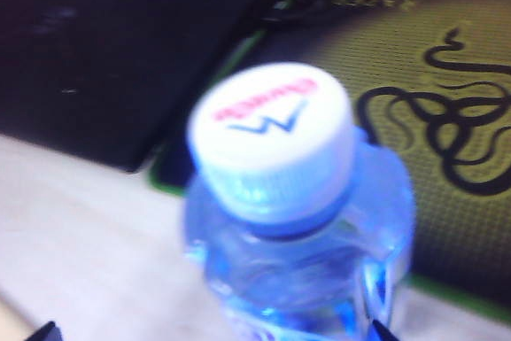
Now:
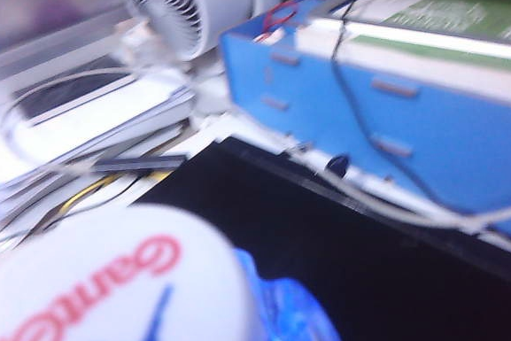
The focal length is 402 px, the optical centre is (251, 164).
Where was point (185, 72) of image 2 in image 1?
out of view
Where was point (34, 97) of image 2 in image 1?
out of view
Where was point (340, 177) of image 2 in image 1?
out of view
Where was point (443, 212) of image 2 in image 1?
out of view
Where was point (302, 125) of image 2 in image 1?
out of view
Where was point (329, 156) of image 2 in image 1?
out of view
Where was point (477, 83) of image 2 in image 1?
out of view
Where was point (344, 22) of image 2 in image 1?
out of view
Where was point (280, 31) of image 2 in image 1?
out of view
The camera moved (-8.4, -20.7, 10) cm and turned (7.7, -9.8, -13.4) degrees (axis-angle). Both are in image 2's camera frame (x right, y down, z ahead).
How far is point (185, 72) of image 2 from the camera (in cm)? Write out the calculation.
Match in image 1: out of view, so can't triangulate
Depth by eye ≈ 64.4 cm
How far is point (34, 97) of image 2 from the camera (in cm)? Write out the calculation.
Match in image 1: out of view, so can't triangulate
Depth by eye ≈ 62.1 cm
